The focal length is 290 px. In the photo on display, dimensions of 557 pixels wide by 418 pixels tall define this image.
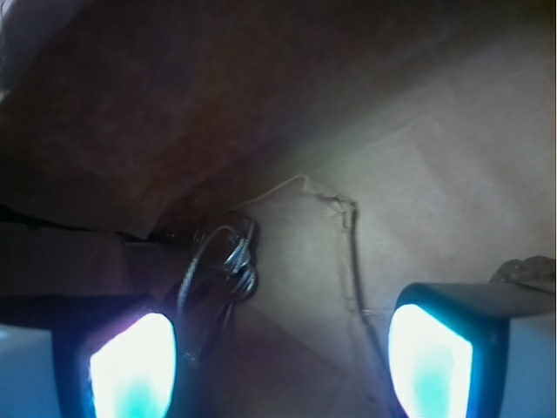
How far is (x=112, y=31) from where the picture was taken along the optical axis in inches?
2.65

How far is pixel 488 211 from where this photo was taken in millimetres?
82

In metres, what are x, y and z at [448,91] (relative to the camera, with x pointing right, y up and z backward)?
(0.063, 0.041, -0.093)

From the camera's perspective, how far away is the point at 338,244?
0.102 meters

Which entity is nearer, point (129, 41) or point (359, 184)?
point (129, 41)

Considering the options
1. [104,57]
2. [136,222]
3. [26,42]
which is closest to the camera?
[26,42]

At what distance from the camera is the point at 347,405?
8.9cm

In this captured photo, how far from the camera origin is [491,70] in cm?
8.7

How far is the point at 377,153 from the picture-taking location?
4.05 inches

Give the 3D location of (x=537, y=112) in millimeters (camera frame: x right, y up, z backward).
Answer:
(84, 31, -79)

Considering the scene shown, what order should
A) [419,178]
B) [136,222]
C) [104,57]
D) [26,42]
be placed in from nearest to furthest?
1. [26,42]
2. [104,57]
3. [419,178]
4. [136,222]

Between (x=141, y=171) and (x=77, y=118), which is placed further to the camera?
(x=141, y=171)

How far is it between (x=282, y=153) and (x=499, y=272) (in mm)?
84

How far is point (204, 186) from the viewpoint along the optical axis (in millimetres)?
129

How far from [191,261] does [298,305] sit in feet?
0.177

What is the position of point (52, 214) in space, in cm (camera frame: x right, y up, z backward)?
(-6.9, -0.1, -9.0)

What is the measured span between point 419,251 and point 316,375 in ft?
0.178

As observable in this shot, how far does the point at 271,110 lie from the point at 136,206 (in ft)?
0.215

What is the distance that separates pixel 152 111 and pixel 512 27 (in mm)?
123

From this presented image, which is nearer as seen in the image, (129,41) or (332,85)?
(129,41)

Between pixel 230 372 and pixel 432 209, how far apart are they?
3.82 inches

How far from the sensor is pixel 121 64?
0.075 metres

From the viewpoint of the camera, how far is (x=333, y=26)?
0.091m
